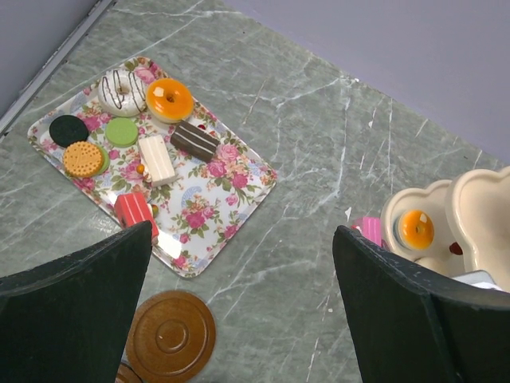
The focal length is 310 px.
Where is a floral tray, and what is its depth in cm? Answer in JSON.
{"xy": [213, 197], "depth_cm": 46.4}
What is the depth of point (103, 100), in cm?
43.2
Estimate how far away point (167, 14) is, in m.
0.540
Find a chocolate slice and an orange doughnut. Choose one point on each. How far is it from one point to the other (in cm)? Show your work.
Chocolate slice: at (188, 137), depth ~ 45.2 cm
Orange doughnut: at (170, 103), depth ~ 45.4 cm
Offset across the image ~ 5.7 cm
Depth offset = 45.4 - 45.2 = 0.2 cm
Distance = sqrt(offset across the image**2 + depth offset**2) = sqrt(5.7**2 + 0.2**2) = 5.7 cm
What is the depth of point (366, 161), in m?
0.575
